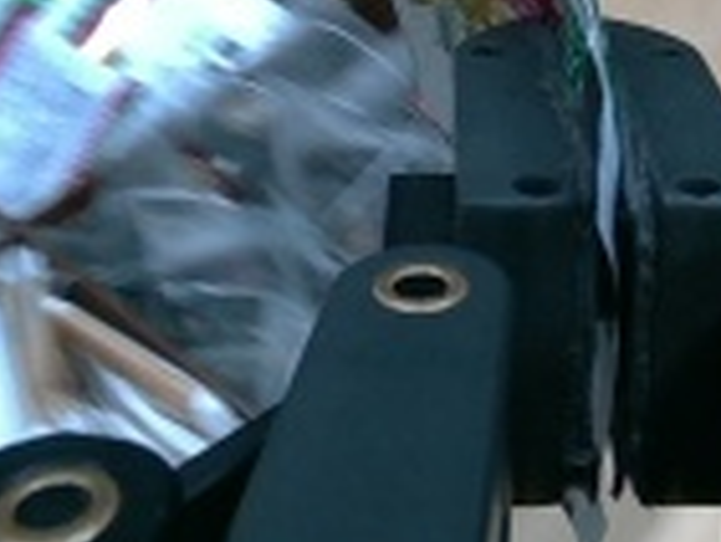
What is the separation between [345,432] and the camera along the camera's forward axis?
0.213 ft

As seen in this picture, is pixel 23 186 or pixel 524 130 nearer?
pixel 524 130

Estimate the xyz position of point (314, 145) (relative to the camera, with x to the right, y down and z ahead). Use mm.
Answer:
(-11, -32, 286)

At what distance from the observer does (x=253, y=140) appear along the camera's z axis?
296 mm

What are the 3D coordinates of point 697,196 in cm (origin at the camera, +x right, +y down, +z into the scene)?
(2.5, -0.5, 8.0)

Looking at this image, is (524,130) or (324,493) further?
(524,130)

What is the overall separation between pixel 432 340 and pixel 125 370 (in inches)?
7.55

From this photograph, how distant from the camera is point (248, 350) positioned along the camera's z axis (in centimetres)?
26.4

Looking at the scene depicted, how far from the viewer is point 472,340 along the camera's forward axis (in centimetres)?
7.2

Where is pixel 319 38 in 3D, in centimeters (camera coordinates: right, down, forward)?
(-1.1, -6.7, 31.8)

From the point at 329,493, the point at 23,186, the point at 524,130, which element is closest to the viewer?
the point at 329,493

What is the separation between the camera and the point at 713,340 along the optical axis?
84mm

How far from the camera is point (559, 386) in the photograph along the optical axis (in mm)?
87

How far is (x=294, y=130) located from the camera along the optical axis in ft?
0.96

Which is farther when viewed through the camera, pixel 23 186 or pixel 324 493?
pixel 23 186

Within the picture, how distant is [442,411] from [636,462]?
31 mm

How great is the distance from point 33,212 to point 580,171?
22.3 centimetres

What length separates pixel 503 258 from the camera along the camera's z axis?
84 mm

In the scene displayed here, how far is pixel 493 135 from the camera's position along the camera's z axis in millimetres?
92

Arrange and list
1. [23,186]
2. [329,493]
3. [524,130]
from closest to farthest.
[329,493] < [524,130] < [23,186]

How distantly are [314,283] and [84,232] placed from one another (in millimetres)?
58

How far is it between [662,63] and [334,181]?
0.595 ft

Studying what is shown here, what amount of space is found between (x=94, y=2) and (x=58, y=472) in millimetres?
305
